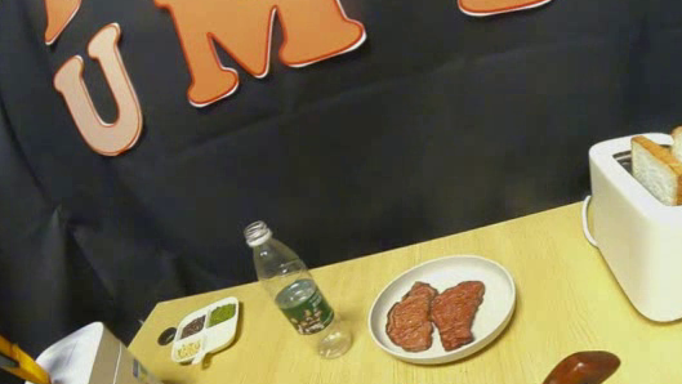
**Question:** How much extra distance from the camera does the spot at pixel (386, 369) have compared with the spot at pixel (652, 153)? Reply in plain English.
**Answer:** The extra depth of the spot at pixel (386, 369) over the spot at pixel (652, 153) is 15.0cm.

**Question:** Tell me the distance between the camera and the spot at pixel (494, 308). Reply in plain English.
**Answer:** The estimated depth of the spot at pixel (494, 308) from the camera is 47.5cm.

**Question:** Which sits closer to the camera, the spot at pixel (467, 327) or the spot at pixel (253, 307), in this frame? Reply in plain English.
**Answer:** The nearer to the camera, of the spot at pixel (467, 327) and the spot at pixel (253, 307), is the spot at pixel (467, 327).

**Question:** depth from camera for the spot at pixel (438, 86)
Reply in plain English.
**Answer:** The range from the camera to the spot at pixel (438, 86) is 66.2cm.

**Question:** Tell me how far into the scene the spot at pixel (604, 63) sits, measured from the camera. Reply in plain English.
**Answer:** The spot at pixel (604, 63) appears at a camera distance of 56.9cm.

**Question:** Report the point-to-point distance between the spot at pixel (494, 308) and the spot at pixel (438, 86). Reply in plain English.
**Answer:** From the spot at pixel (494, 308) to the spot at pixel (438, 86) it is 41.5cm.

